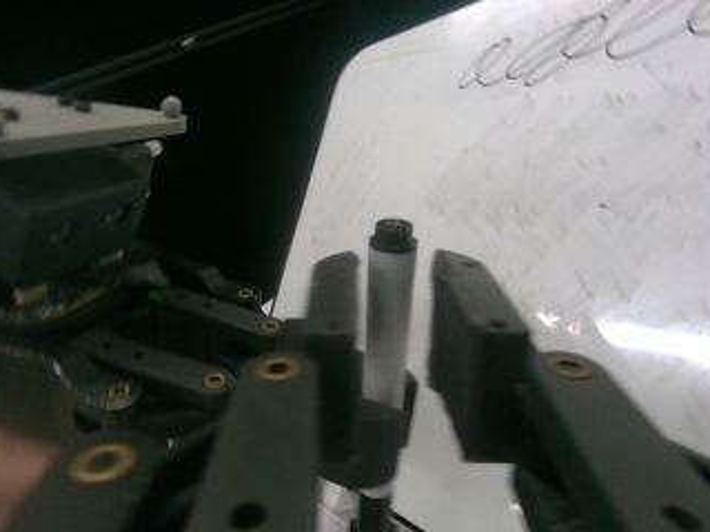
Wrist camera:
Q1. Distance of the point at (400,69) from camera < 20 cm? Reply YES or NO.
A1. NO

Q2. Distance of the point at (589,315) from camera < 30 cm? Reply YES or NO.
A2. YES

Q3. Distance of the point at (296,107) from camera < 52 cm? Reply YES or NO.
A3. NO

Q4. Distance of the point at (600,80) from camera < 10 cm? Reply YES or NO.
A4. NO

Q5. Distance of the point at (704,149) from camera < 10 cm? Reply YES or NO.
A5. NO

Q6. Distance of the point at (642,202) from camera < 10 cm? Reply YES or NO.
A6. NO

